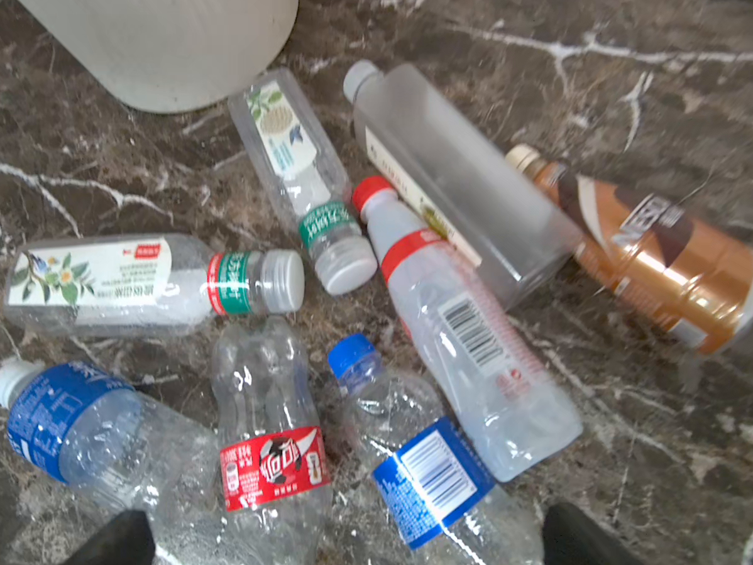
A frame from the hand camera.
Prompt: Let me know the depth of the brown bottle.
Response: 225 mm

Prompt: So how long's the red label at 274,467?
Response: 58 mm

